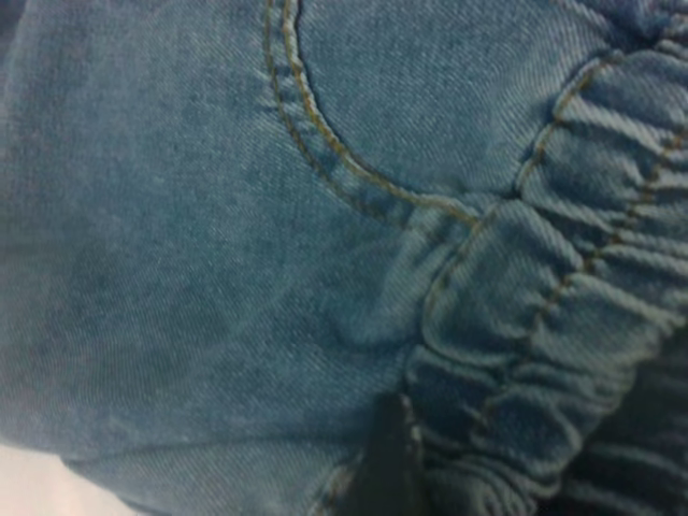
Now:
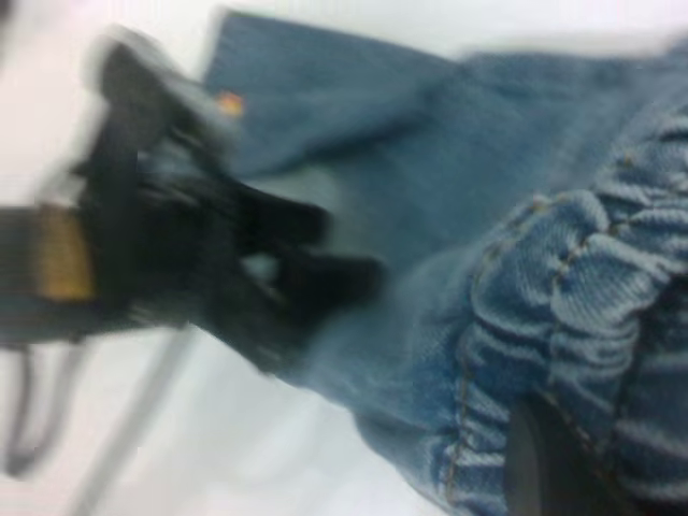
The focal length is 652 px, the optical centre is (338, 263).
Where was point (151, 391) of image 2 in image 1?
out of view
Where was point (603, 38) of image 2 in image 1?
out of view
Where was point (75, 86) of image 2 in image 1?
out of view
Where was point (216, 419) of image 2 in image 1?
out of view
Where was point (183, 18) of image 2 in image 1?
out of view
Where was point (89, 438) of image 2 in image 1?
out of view
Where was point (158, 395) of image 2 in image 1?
out of view
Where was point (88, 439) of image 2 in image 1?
out of view
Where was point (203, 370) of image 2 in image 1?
out of view
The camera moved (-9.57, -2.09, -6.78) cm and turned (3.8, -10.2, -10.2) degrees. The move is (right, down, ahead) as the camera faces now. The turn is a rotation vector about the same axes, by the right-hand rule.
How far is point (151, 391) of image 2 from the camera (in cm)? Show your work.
In image 1: out of view, so can't triangulate
Estimated depth ≈ 50.6 cm
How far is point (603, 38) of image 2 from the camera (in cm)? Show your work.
In image 1: out of view, so can't triangulate
Estimated depth ≈ 31.5 cm
